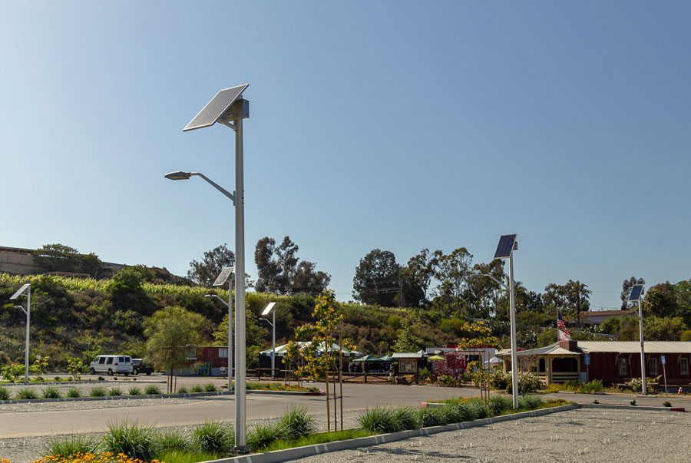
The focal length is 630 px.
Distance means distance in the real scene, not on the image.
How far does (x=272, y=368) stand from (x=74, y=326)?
31.1m

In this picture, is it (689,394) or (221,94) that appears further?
(689,394)

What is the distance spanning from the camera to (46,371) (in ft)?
176

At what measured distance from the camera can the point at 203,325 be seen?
71938 millimetres

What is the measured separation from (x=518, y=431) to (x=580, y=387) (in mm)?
23721

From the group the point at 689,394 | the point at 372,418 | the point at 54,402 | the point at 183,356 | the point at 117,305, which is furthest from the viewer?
the point at 117,305

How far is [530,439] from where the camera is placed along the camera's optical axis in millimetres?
14484

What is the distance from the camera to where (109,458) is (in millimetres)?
9367

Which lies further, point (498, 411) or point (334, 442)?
point (498, 411)

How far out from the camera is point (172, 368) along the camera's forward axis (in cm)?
3102

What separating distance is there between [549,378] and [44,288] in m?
56.0

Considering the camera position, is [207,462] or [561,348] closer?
[207,462]

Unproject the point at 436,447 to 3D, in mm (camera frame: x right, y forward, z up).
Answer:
(1910, 13156, -4528)

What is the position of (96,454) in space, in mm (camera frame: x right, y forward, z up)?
(-3739, 9406, -3353)

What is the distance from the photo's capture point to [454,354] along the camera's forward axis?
45719 mm

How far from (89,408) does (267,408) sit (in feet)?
21.3

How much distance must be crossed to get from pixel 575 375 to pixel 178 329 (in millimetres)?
27003

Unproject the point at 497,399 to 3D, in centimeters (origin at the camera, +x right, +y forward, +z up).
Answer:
(508, 2102, -564)

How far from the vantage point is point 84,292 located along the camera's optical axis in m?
75.2

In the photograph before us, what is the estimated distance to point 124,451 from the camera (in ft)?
33.2

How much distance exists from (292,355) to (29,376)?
117ft

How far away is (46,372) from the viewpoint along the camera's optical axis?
5341cm

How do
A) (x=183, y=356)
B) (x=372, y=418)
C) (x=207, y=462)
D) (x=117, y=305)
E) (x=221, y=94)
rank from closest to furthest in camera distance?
1. (x=207, y=462)
2. (x=221, y=94)
3. (x=372, y=418)
4. (x=183, y=356)
5. (x=117, y=305)
